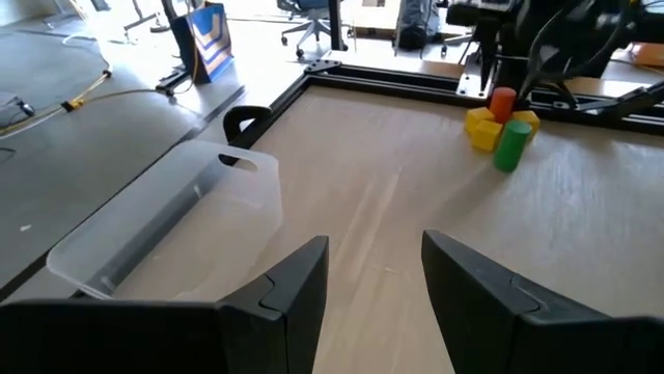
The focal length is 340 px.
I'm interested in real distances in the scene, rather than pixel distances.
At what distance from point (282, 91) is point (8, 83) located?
3.510 meters

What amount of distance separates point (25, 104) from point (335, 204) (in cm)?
303.0

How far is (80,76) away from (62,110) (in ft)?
1.942

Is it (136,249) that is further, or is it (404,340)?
(136,249)

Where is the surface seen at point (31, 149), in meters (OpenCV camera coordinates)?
(-1.913, -0.259, 2.093)

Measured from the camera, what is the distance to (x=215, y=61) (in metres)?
2.721

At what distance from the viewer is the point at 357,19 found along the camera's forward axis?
3.132m

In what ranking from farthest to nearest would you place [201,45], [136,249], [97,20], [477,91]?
[97,20] > [201,45] > [477,91] > [136,249]

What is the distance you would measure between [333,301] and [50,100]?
3.222 m

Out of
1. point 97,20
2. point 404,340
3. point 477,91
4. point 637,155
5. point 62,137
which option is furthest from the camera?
point 97,20

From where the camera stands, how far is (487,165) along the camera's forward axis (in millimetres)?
462

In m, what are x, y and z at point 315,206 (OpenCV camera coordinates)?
(-0.024, 0.020, 0.427)

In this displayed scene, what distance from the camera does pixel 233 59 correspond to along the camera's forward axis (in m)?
2.939

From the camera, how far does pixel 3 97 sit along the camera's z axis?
2.307 m

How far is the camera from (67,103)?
2.458 m

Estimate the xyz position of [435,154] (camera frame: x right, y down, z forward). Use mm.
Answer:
(145, -52, 486)

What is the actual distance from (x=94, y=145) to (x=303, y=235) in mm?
2258

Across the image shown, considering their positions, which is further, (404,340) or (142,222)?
(142,222)

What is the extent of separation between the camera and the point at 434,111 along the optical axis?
569mm

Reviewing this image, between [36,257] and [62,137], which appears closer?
[36,257]

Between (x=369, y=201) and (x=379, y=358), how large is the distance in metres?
0.192

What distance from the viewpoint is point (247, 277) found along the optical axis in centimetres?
35.6

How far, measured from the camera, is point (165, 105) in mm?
2408
